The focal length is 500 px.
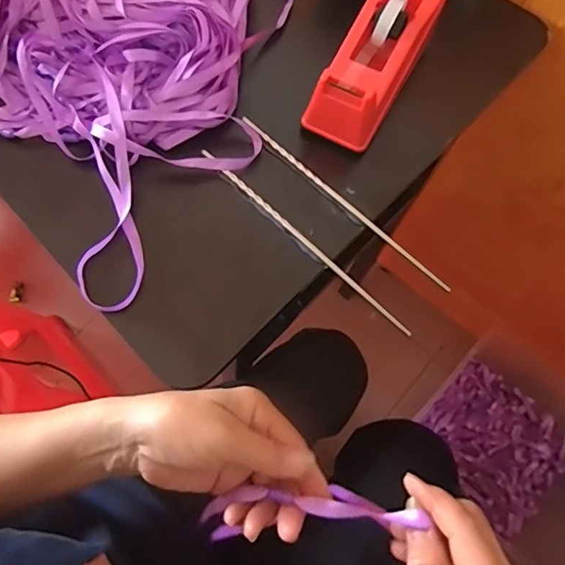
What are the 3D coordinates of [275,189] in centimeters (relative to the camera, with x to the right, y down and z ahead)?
(-0.8, -8.2, 42.9)

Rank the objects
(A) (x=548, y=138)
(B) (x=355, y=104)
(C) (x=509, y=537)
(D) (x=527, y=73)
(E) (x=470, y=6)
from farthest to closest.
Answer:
(C) (x=509, y=537)
(A) (x=548, y=138)
(D) (x=527, y=73)
(E) (x=470, y=6)
(B) (x=355, y=104)

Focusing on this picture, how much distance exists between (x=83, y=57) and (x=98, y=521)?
423 millimetres

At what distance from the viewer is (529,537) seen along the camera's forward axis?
1.06m

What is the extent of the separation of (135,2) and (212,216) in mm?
213

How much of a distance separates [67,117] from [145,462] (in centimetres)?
28.9

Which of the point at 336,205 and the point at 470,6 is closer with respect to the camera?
the point at 336,205

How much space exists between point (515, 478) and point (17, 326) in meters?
1.06

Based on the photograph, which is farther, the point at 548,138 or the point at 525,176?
the point at 525,176

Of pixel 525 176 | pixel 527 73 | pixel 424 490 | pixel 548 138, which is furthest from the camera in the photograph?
pixel 525 176

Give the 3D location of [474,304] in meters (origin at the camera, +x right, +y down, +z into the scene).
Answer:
(0.389, 0.036, 1.109)

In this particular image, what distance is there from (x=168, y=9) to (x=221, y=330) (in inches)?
11.14

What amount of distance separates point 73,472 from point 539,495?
3.253 ft

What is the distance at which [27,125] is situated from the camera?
16.54 inches

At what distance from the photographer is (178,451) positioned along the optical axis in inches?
12.77

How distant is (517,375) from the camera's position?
1143 mm

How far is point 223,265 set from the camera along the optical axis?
39.5 cm

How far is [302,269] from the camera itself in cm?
39.5

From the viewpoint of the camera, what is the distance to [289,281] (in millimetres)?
392

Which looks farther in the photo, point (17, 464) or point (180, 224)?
point (180, 224)

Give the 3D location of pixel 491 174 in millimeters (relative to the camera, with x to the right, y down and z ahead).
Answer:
(302, -163, 763)

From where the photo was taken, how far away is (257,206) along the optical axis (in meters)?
0.41

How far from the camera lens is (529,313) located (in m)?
1.02
